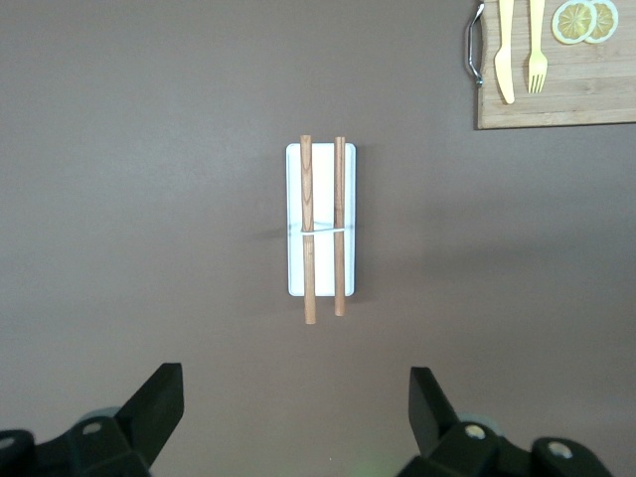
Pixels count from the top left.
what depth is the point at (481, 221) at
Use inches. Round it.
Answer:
Around 24 inches
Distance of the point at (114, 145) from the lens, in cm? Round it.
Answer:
Around 60 centimetres
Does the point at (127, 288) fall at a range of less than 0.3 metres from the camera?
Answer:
No
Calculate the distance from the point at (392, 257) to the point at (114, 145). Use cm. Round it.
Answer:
Around 47 centimetres
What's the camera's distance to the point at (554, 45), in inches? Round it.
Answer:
Around 22 inches
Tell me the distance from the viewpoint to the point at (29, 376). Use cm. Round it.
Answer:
Around 66 centimetres
